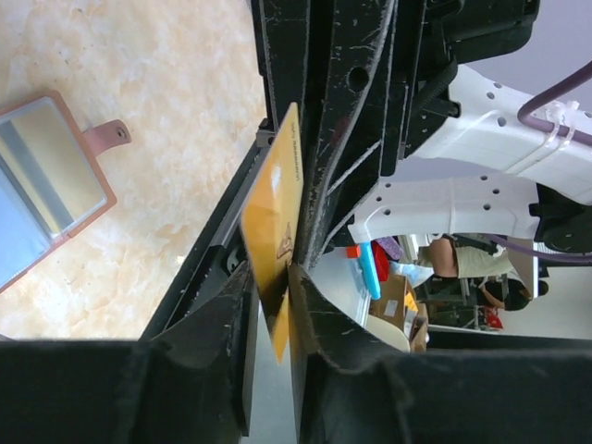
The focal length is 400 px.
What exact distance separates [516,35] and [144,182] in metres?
0.324

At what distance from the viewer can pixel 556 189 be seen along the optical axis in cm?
36.0

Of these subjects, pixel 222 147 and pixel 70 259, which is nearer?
pixel 70 259

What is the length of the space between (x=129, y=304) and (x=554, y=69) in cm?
65.0

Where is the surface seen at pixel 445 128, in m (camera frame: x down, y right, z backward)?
(-0.069, 0.110, -0.302)

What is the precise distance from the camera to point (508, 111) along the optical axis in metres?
0.313

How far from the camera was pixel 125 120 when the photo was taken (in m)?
0.372

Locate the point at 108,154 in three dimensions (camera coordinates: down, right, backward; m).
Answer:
(-0.061, -0.171, -0.352)

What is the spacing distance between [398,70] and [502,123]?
6.56 inches

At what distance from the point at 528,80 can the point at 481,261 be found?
39.61 inches

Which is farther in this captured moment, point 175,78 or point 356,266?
point 356,266

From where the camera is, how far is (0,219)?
0.255 meters

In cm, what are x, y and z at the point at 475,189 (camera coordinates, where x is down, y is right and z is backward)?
(-3.5, 19.2, -44.0)

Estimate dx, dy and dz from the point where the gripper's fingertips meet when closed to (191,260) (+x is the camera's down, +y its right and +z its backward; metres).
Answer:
(0.024, -0.110, -0.297)

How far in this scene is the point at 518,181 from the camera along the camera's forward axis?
16.88 inches

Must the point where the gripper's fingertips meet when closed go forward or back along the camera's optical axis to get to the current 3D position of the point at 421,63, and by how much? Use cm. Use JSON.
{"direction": "forward", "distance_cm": 10.8}

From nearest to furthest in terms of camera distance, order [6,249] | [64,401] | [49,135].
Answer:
[64,401] < [6,249] < [49,135]

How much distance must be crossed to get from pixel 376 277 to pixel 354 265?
89 mm

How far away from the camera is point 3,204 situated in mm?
258

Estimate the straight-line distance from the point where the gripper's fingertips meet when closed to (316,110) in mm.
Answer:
68

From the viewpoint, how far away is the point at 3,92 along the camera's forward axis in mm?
271

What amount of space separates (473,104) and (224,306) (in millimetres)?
276

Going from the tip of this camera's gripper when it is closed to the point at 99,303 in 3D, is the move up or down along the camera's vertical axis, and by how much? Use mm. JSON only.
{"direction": "down", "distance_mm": 51}

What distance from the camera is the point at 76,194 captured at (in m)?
0.310

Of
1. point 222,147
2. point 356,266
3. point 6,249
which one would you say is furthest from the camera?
point 356,266

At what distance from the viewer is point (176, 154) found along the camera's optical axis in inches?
17.14

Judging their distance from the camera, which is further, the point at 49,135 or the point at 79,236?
the point at 79,236
